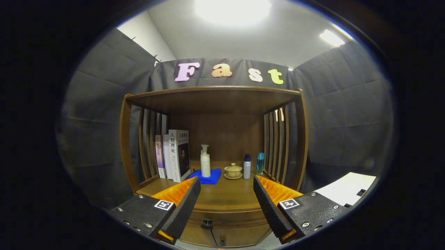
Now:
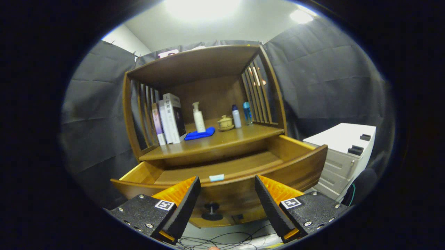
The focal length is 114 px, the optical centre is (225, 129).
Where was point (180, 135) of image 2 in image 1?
[182, 174]
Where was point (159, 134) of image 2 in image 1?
[160, 167]
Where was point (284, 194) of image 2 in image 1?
on the gripper
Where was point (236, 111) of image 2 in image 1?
[248, 163]
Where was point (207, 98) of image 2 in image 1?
[220, 136]
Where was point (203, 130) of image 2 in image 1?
[208, 174]
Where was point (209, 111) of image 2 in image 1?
[219, 152]
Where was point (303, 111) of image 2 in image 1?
[317, 156]
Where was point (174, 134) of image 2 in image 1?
[176, 174]
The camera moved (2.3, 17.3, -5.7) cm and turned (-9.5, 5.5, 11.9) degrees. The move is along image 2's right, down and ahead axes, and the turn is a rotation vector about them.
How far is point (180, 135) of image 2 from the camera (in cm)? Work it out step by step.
Same point in image 1: (182, 174)
Lens distortion: too large to triangulate
Depth: about 53.7 cm
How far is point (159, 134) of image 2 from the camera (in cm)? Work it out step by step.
Same point in image 1: (160, 167)
Lens distortion: too large to triangulate
Depth: about 49.7 cm
